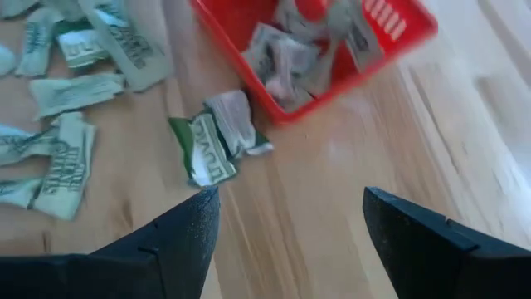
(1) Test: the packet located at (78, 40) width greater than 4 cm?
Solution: no
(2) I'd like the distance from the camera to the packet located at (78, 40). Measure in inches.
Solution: ~7.6 in
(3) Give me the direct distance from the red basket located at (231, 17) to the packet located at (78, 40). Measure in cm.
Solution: ~11.3 cm
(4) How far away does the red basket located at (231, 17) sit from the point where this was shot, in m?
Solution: ~0.215 m
